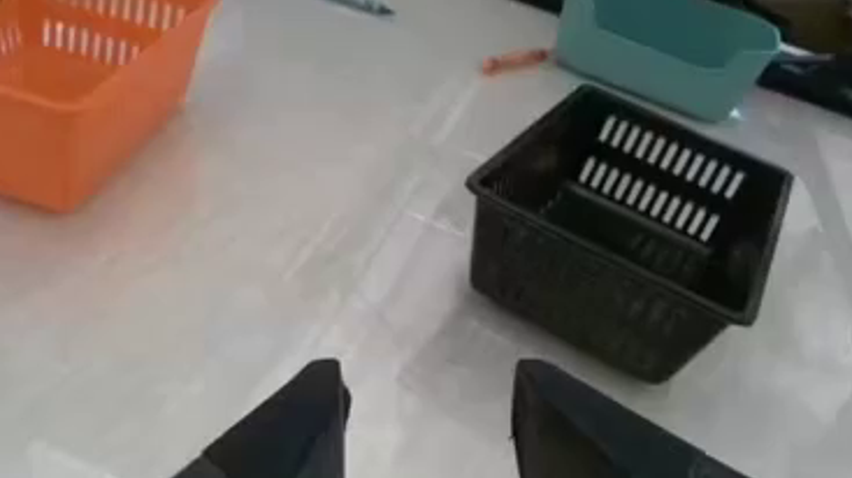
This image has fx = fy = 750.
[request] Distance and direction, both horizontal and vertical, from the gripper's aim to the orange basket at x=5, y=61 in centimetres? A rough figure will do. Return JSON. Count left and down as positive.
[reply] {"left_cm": 19, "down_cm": -2}
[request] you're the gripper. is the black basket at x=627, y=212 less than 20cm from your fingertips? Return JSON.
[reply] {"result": false}
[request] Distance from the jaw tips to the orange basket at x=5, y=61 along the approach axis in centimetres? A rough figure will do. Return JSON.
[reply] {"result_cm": 30}
